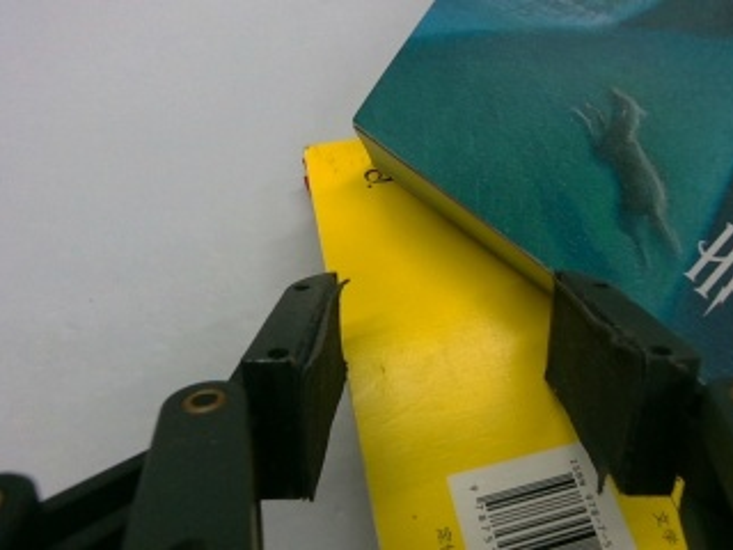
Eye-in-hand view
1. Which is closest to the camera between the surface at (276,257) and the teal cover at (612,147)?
The teal cover at (612,147).
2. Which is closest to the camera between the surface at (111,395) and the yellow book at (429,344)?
The yellow book at (429,344).
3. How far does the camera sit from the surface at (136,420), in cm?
About 13.6 centimetres.
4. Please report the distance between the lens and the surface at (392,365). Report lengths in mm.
About 107 millimetres.
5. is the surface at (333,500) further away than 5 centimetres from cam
Yes.
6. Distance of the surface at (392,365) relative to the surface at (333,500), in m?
About 0.040 metres.
